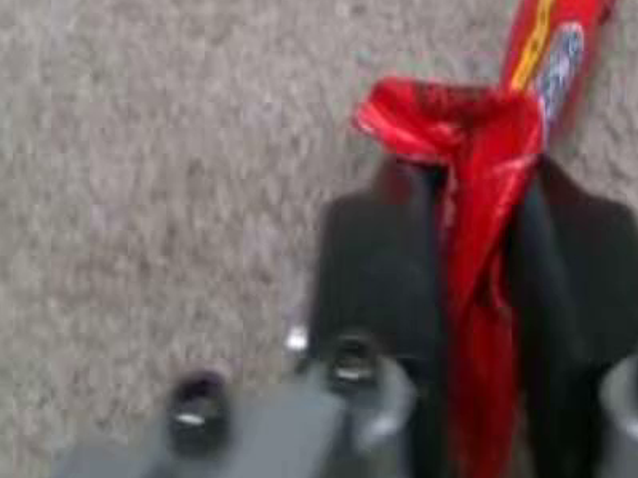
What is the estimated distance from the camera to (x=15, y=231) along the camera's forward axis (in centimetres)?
12.8

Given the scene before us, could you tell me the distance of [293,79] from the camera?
139 millimetres

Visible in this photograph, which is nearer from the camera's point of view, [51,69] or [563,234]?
[563,234]

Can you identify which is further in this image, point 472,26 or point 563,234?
point 472,26

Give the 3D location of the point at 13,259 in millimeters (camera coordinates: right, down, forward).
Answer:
(-47, 2, 126)

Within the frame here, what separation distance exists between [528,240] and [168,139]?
0.063 meters

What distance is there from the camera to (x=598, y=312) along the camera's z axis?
0.295 feet

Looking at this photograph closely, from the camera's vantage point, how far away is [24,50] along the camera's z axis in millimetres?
140

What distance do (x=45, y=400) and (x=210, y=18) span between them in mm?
57

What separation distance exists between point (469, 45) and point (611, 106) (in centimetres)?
2.8

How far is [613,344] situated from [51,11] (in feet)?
0.349

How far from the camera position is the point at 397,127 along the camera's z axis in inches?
4.68

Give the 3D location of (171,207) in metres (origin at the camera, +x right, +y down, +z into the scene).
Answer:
(-0.024, -0.004, 0.130)

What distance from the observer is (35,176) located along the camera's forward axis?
131mm

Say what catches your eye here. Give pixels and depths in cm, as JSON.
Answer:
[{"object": "red wrapper", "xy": [493, 181], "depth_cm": 11.1}]

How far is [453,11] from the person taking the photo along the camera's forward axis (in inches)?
5.67

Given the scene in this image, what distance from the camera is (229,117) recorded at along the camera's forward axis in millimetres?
136
